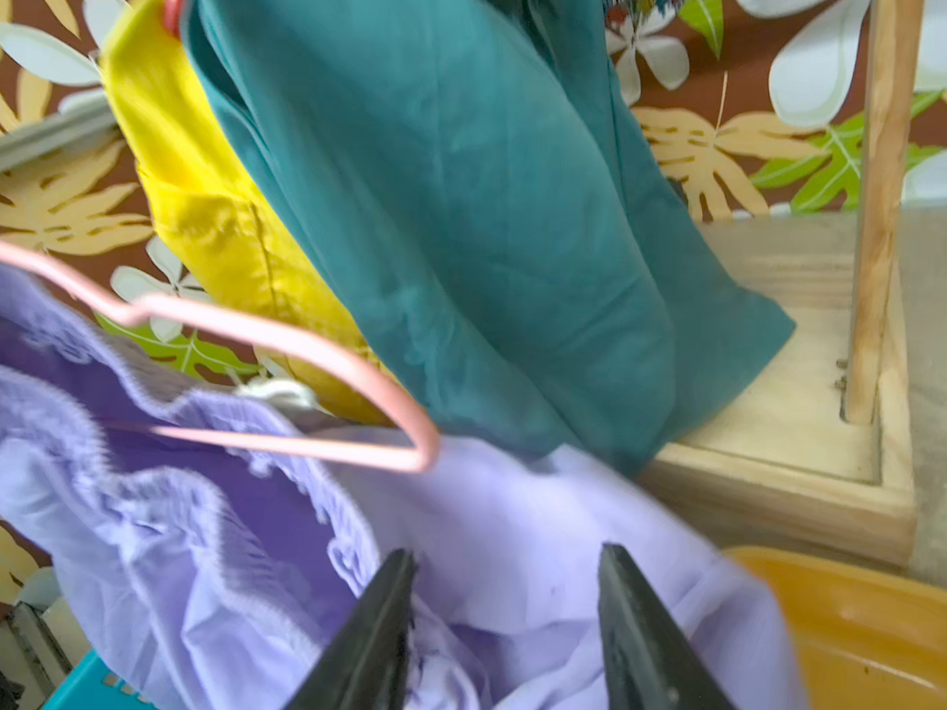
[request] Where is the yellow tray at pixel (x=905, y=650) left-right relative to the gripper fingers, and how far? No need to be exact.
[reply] 21 cm right
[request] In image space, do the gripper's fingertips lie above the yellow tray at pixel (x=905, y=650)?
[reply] yes
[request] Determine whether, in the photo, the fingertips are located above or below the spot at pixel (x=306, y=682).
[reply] above
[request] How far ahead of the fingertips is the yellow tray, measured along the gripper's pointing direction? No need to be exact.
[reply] 8 cm
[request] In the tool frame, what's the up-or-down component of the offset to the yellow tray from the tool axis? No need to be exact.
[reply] 16 cm down
